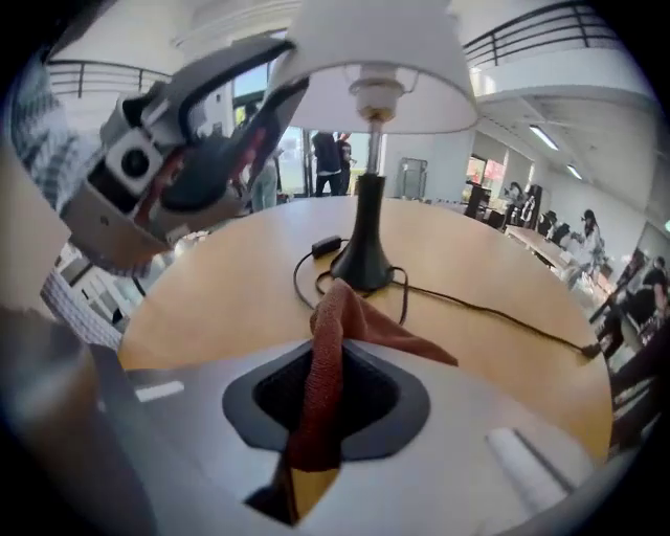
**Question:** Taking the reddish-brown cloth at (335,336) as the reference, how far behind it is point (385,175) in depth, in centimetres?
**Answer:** 293.6

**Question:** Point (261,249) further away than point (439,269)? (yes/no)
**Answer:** Yes.

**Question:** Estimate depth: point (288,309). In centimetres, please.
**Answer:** 16.8

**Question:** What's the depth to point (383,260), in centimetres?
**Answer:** 19.5

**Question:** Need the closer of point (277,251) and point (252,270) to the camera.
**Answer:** point (252,270)

